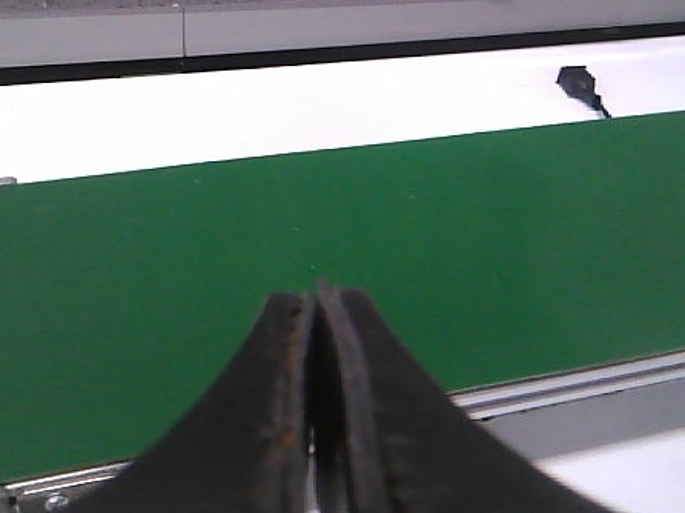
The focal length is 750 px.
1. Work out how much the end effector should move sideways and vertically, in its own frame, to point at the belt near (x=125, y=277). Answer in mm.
Left by 78 mm and down by 89 mm
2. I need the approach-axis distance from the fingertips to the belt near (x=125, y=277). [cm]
Approx. 19.9 cm
